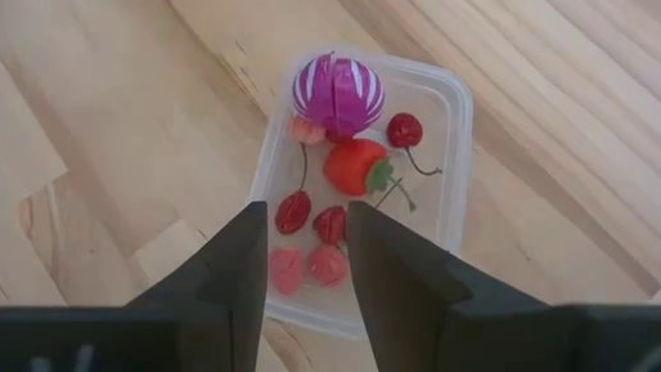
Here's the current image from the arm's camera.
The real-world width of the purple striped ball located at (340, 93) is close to 55 millimetres.
